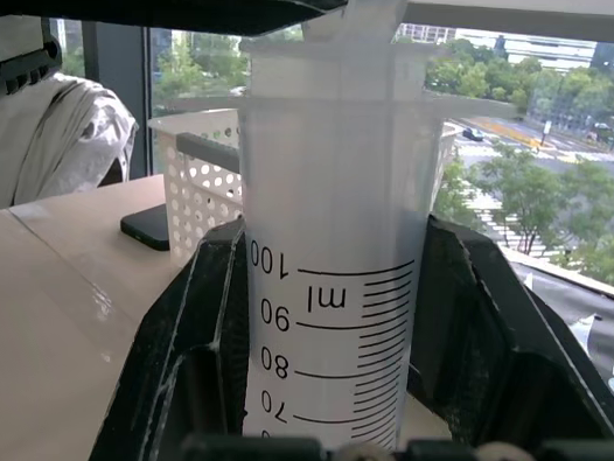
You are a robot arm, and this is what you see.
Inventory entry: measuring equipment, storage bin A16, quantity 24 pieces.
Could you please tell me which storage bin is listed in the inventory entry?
The storage bin listed is A16.

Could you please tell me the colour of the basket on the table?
White or off-white

Give me the range from the camera to point column 365, row 177. No need to be exact. Spell it out.
seventy-four millimetres

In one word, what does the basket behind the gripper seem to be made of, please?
Plastic

As seen in the photo, which lies farther from the camera: point column 473, row 12 or point column 465, row 291?
point column 473, row 12

Is the syringe at column 333, row 283 farther from the camera than point column 180, row 174, or is it the other way around?
point column 180, row 174

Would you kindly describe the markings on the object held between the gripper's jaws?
It has black graduation lines with numbers and the letters ml, which appear upside down.

